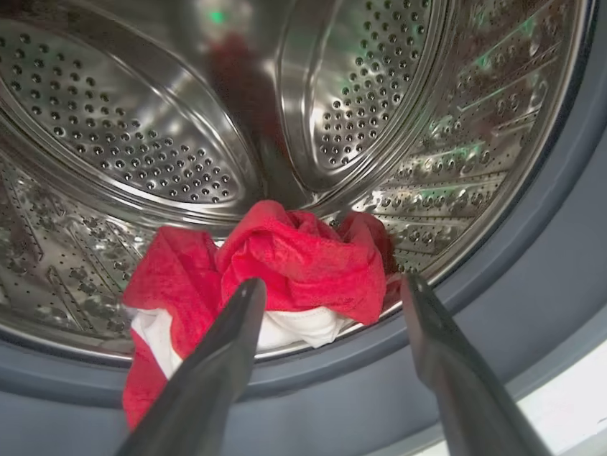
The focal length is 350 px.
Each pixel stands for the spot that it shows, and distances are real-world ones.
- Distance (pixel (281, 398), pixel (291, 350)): 0.027 meters
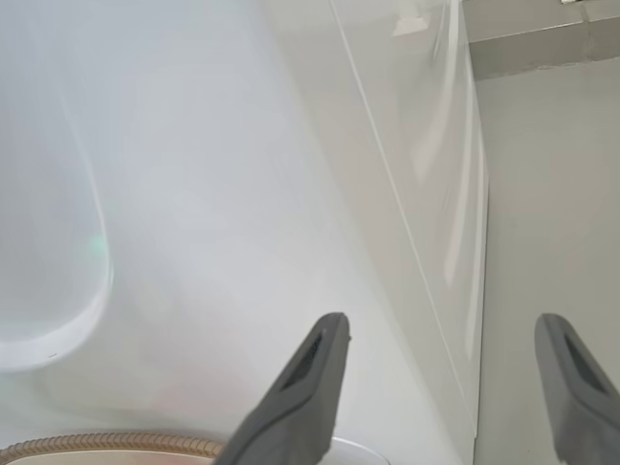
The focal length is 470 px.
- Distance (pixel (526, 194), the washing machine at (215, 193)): 0.557 meters
